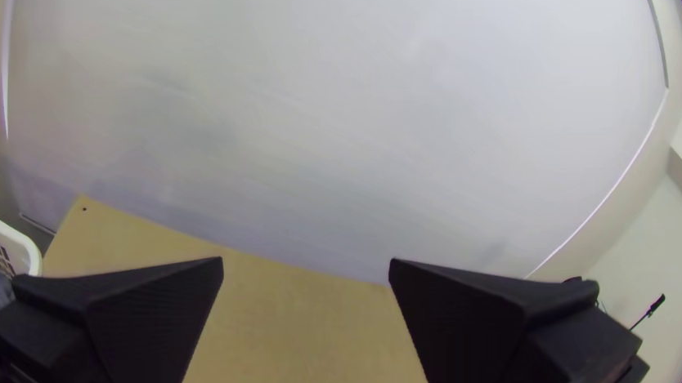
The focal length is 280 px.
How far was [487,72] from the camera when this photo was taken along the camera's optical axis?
1.424 feet

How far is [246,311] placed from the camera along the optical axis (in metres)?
0.37

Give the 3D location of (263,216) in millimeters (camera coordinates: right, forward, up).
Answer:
(-160, 568, -53)

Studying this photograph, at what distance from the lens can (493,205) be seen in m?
0.67

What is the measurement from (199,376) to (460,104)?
59.3 centimetres

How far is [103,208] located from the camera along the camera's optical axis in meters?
0.33

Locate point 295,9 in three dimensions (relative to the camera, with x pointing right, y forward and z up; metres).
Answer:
(-0.056, 0.335, 0.258)

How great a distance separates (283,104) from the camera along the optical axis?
1.404 feet

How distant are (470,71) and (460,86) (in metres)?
0.03

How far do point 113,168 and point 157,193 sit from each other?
112 millimetres

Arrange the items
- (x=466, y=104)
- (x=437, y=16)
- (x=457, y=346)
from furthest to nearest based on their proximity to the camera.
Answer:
(x=466, y=104) → (x=437, y=16) → (x=457, y=346)

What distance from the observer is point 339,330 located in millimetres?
439

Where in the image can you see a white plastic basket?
(6, 233)

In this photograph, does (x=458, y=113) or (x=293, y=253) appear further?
(x=293, y=253)

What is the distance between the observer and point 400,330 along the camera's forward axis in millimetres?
511

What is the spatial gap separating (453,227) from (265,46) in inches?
23.68

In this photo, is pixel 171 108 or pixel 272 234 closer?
pixel 171 108

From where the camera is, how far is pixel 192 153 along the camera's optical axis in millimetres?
451
